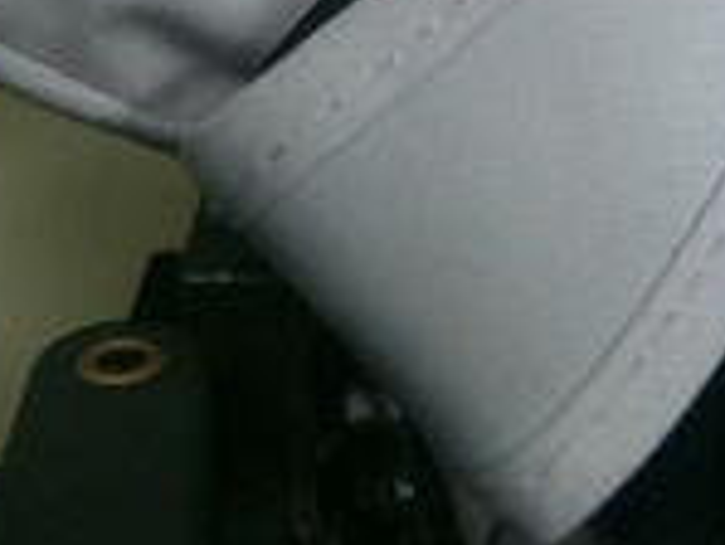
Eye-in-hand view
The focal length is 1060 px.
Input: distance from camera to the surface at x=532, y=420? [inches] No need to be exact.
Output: 3 inches from the camera.
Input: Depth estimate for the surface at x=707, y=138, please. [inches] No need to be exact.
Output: Estimated at 3 inches.
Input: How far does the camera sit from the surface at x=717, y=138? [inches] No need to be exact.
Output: 3 inches from the camera.
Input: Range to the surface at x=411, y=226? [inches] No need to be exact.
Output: 3 inches, roughly.
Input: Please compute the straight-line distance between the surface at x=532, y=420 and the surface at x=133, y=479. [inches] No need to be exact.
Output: Around 1 inch.
